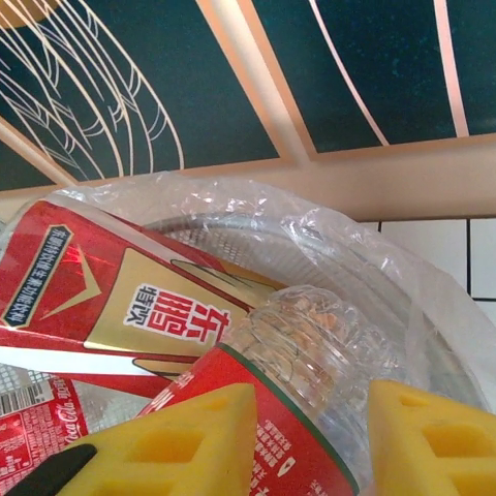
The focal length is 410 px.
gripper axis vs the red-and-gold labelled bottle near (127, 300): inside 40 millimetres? No
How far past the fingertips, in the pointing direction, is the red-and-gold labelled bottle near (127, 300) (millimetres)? 56
